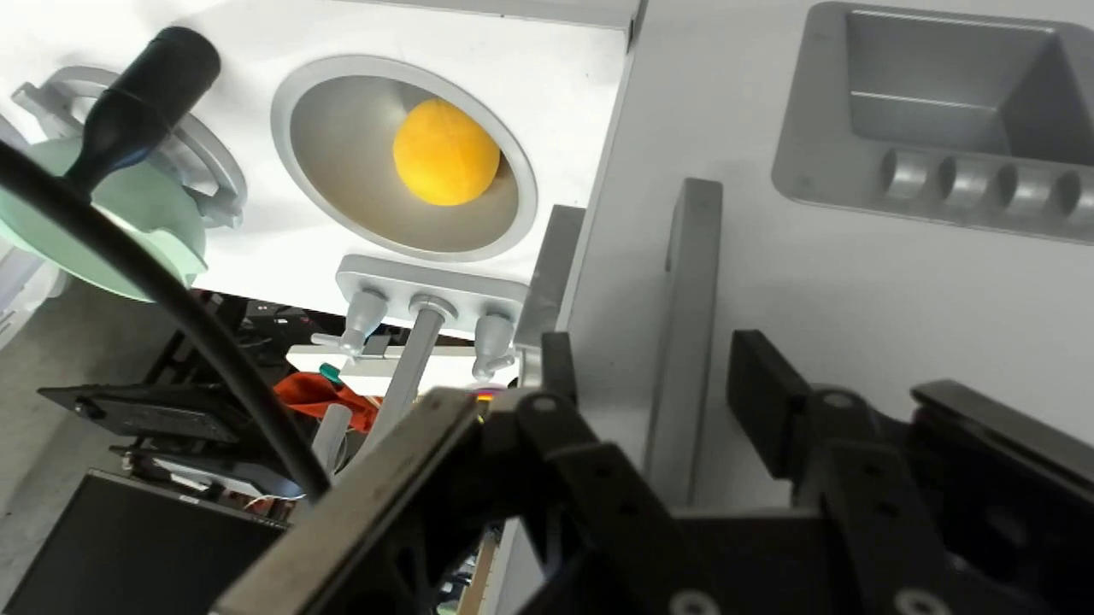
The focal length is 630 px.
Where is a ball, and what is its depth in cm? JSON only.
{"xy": [446, 152], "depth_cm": 37.1}
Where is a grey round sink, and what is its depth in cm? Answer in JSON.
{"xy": [342, 154], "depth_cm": 39.8}
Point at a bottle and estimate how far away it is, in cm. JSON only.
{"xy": [155, 95], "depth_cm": 30.8}
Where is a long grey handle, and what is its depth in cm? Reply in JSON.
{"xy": [688, 325], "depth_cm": 17.2}
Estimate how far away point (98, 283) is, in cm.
42.9
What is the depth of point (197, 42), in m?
0.326
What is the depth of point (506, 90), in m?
0.310
